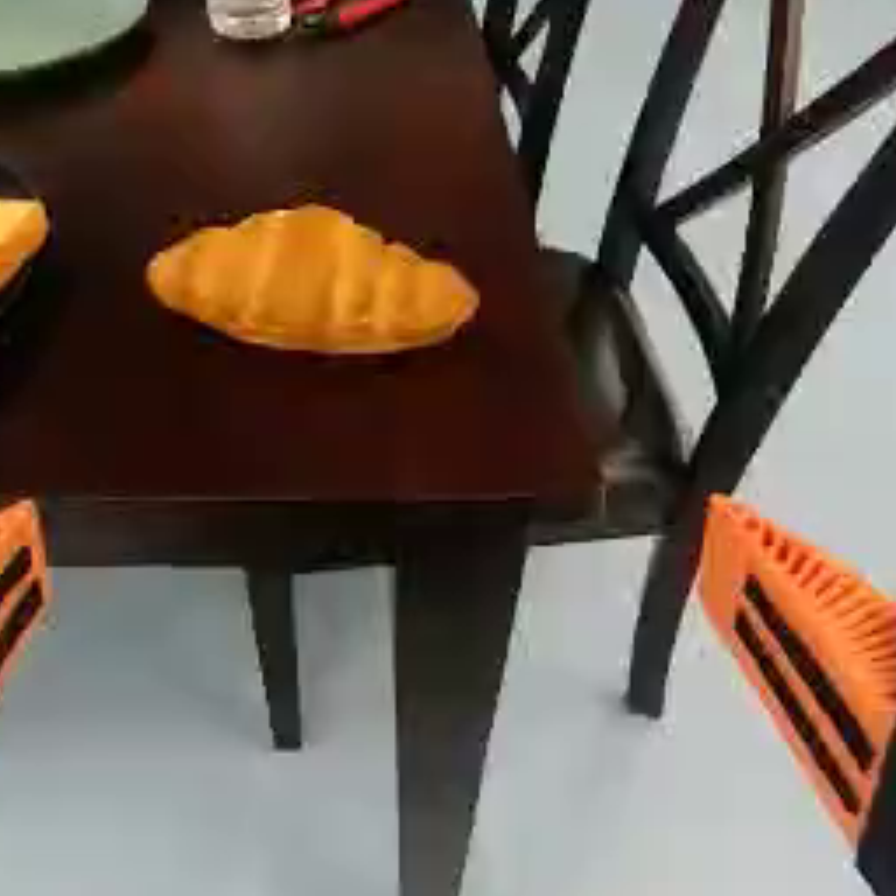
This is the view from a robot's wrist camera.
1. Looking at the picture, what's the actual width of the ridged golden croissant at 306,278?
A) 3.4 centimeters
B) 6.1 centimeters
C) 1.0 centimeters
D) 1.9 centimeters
B)
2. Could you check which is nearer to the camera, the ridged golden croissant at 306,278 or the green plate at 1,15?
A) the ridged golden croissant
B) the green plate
A)
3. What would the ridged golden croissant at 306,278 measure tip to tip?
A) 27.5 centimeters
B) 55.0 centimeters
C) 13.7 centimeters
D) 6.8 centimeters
C)
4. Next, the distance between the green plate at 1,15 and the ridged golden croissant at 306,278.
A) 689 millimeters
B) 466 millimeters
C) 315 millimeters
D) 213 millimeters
B)
